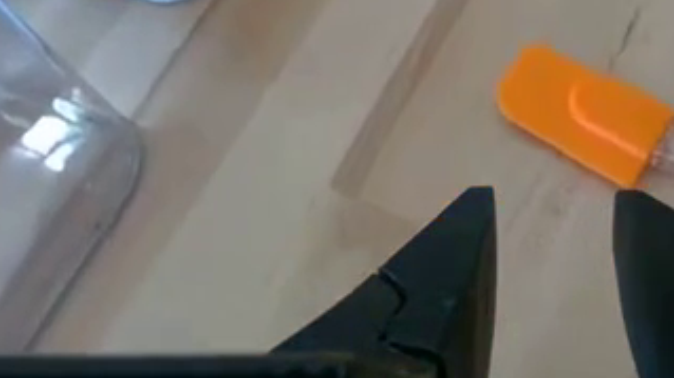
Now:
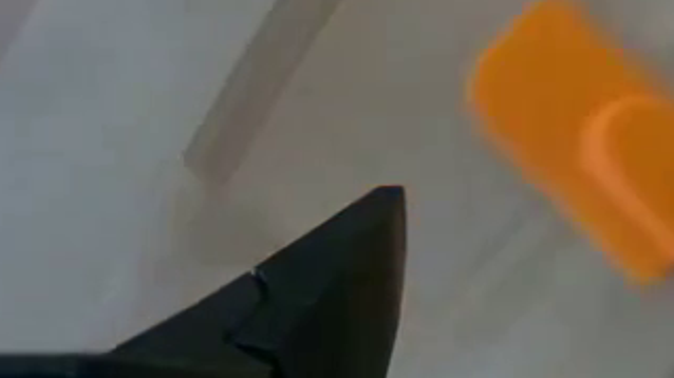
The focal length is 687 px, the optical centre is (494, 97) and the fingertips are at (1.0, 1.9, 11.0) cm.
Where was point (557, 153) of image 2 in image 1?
[554, 118]
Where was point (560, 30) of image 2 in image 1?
[544, 58]
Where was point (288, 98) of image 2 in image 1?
[394, 134]
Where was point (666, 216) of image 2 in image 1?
[629, 139]
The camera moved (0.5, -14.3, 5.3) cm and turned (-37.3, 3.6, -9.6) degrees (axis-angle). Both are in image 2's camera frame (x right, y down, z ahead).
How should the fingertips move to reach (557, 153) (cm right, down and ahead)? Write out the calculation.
Same point in image 1: (554, 118)
Lens distortion: small
With the camera's turn undone = (554, 118) rotated by (37.3, -3.6, 9.6) degrees = (557, -381)
Parallax in y = -381 − 153 = -534 px
Pixels from centre = -381 − 97 = -478 px
Depth = (focal length × move down − pixels from centre × move ahead) ÷ parallax = (687 × (-14.3) − (-478) × 5.3) ÷ (-534) = (-9824.1 − (-2533.4)) ÷ (-534) = -7290.7 ÷ (-534) = 13.7 cm
Right of the camera = (x − centre x) × depth ÷ focal length = (557 − 494) × 13.7 ÷ 687 = 1.3 cm
Down from the camera = (y − centre y) × depth ÷ focal length = (153 − 97) × 13.7 ÷ 687 = 1.1 cm
From the fingertips = (right, down, depth) − fingertips = (1.3, 1.1, 13.7) − (1.0, 1.9, 11.0) = (0.3, -0.8, 2.7) cm
Between the fingers? no
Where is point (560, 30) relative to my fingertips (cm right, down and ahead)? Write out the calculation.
Same point in image 1: (544, 58)
Lens distortion: small
With the camera's turn undone = (544, 58) rotated by (37.3, -3.6, 9.6) degrees = (562, -477)
Parallax in y = -477 − 30 = -507 px
Pixels from centre = -477 − 97 = -574 px
Depth = (focal length × move down − pixels from centre × move ahead) ÷ parallax = (687 × (-14.3) − (-574) × 5.3) ÷ (-507) = (-9824.1 − (-3042.2)) ÷ (-507) = -6781.9 ÷ (-507) = 13.4 cm
Right of the camera = (x − centre x) × depth ÷ focal length = (560 − 494) × 13.4 ÷ 687 = 1.3 cm
Down from the camera = (y − centre y) × depth ÷ focal length = (30 − 97) × 13.4 ÷ 687 = -1.3 cm
From the fingertips = (right, down, depth) − fingertips = (1.3, -1.3, 13.4) − (1.0, 1.9, 11.0) = (0.3, -3.2, 2.4) cm
Between the fingers? no
